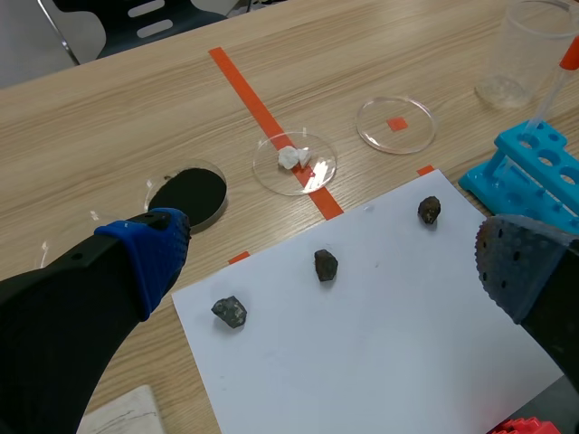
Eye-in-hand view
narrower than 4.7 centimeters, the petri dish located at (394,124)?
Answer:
no
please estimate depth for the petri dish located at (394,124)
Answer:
0.415 meters
